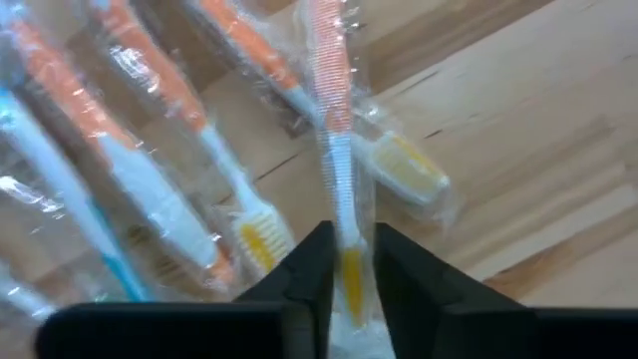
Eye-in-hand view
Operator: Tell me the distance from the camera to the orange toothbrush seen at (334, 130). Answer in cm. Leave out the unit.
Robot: 11
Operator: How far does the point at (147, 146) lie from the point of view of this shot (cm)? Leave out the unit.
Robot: 12
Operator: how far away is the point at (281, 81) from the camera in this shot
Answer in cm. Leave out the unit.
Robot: 12
